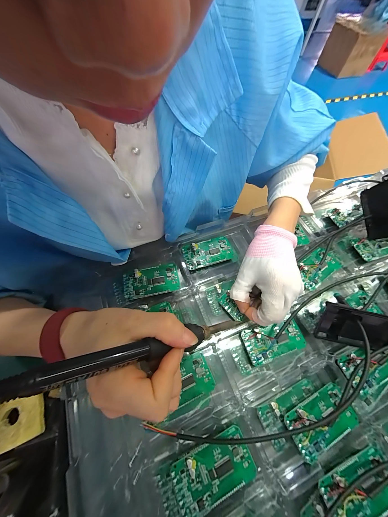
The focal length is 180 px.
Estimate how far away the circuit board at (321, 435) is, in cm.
19.1
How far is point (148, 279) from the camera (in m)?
0.245
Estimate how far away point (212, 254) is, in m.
0.271
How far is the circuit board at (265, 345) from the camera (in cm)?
22.4
